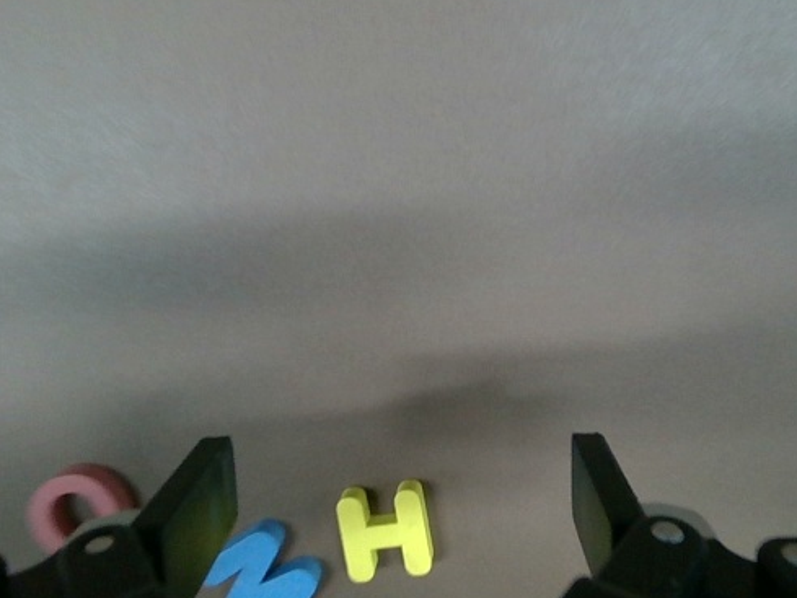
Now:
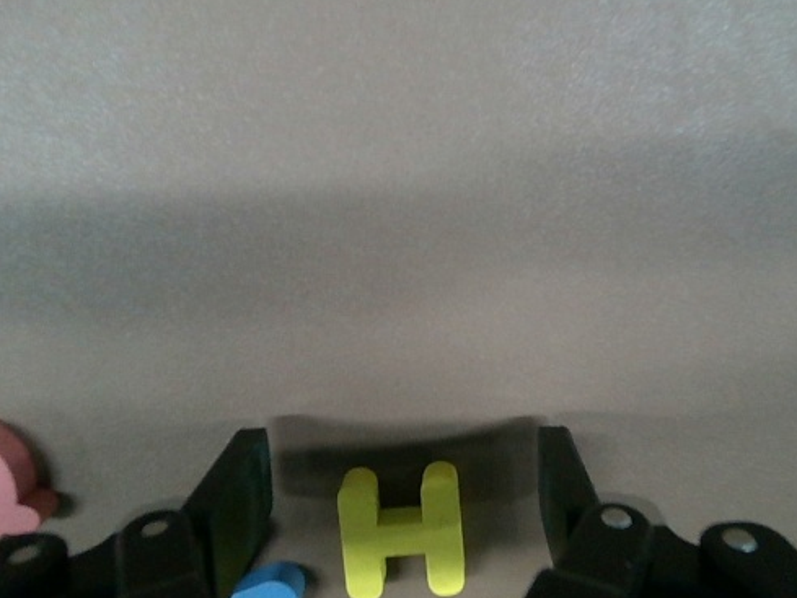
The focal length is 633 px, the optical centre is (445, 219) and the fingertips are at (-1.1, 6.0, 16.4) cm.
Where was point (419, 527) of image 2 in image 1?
[396, 526]
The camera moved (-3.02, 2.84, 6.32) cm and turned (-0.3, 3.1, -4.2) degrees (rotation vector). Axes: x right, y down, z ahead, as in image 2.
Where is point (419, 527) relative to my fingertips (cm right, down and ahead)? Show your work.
In image 1: (396, 526)
Lens distortion: small
Corrected for the turn = (396, 526) rotated by (0.3, -3.1, 4.2) degrees = (339, 518)
Parallax in x = 339 - 419 = -80 px
Pixels from centre = 339 - 445 = -106 px
Depth = (focal length · move right - pixels from centre · move ahead) / parallax = (633 · (-3.02) - (-106) · 6.32) / (-80) = (-1911.66 - (-669.92)) / (-80) = -1241.74 / (-80) = 15.5 cm
Right of the camera = (x - centre x) · depth / focal length = (419 - 445) · 15.5 / 633 = -0.6 cm
Down from the camera = (y - centre y) · depth / focal length = (527 - 219) · 15.5 / 633 = 7.5 cm
From the fingertips = (right, down, depth) - fingertips = (-0.6, 7.5, 15.5) - (-1.1, 6.0, 16.4) = (0.5, 1.5, -0.9) cm
Between the fingers? maybe
